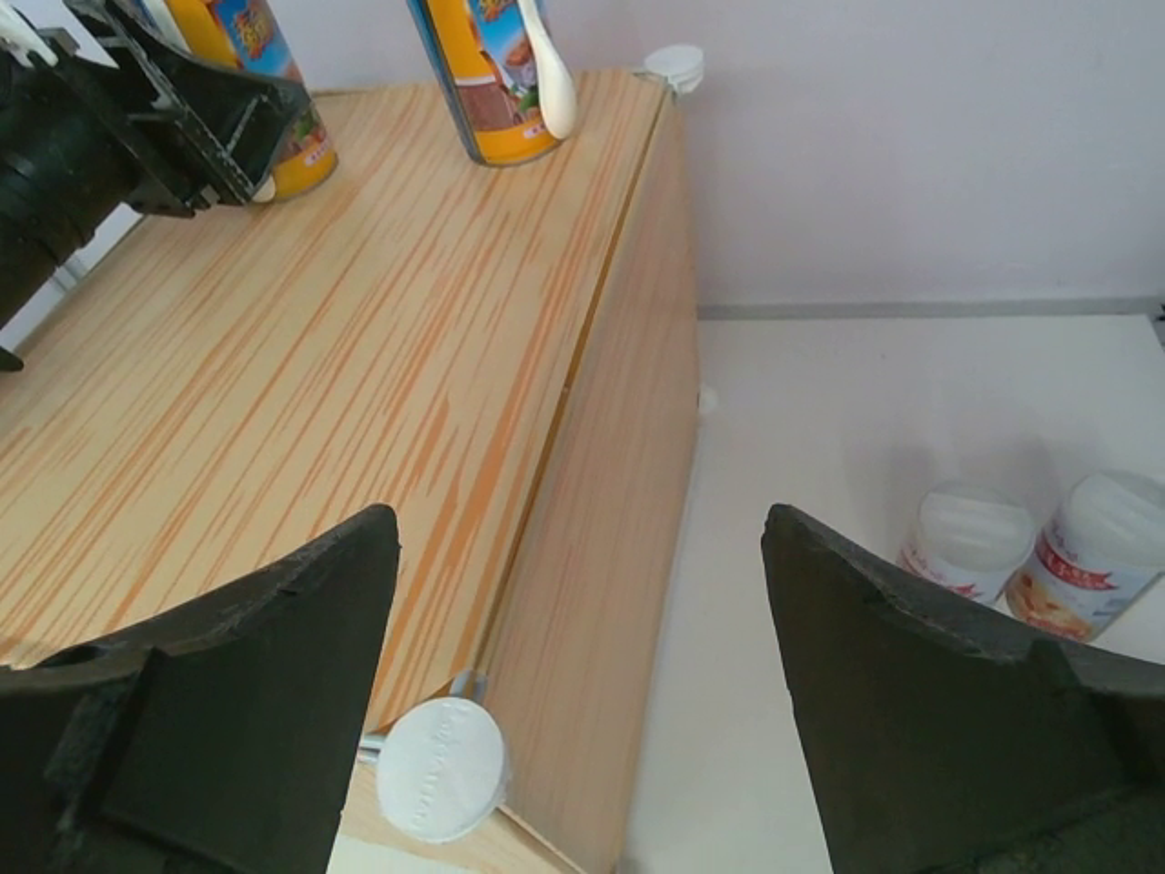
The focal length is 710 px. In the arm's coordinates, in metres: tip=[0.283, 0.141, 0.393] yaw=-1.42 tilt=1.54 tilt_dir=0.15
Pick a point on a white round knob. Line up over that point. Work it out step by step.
White round knob: at (443, 765)
Where the gripper would land: (683, 822)
Error right in the image ≈ -0.048 m
Error up in the image ≈ -0.033 m (as if seen from straight overhead; perspective puts the point's pixel above the landing spot)
Image right, in the arm's axes = (cos(yaw), sin(yaw)) = (cos(-1.42), sin(-1.42)) = (0.150, -0.989)
Image up, in the arm's axes = (-sin(yaw), cos(yaw)) = (0.989, 0.150)
Move = error right × image right + error up × image up = -0.048 × (0.150, -0.989) + (-0.033) × (0.989, 0.150) = (-0.040, 0.043) m
Target = tip + move = (0.283, 0.141) + (-0.040, 0.043) = (0.243, 0.184) m
Length of the move = √((-0.040)² + 0.043²) = 0.059 m
Already lined up (within 0.02 m)? 0.059 ≥ 0.02, so no
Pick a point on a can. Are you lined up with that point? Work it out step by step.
Can: at (476, 40)
Where the gripper would land: (683, 822)
Error right in the image ≈ -0.054 m
Error up in the image ≈ 0.283 m
Image right, in the arm's axes = (cos(yaw), sin(yaw)) = (cos(-1.42), sin(-1.42)) = (0.150, -0.989)
Image up, in the arm's axes = (-sin(yaw), cos(yaw)) = (0.989, 0.150)
Move = error right × image right + error up × image up = -0.054 × (0.150, -0.989) + 0.283 × (0.989, 0.150) = (0.272, 0.096) m
Target = tip + move = (0.283, 0.141) + (0.272, 0.096) = (0.555, 0.237) m
Length of the move = √(0.272² + 0.096²) = 0.288 m
Lined up (within 0.02 m)? 0.288 ≥ 0.02, so no
